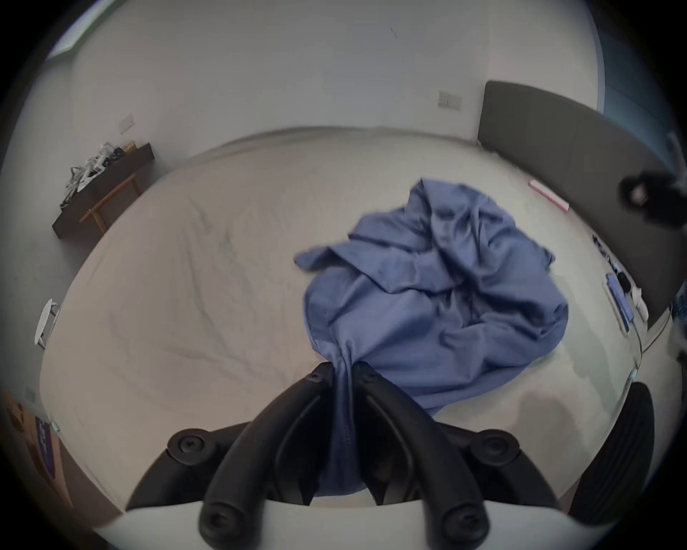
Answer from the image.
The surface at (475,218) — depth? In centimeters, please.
Roughly 22 centimeters.

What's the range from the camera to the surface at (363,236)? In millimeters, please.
It's 259 millimeters away.

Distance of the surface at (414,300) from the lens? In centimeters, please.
It's 17 centimeters away.

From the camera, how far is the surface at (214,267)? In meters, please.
Its depth is about 0.26 meters.

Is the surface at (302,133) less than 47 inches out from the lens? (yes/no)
yes

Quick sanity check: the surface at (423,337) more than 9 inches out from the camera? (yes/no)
no

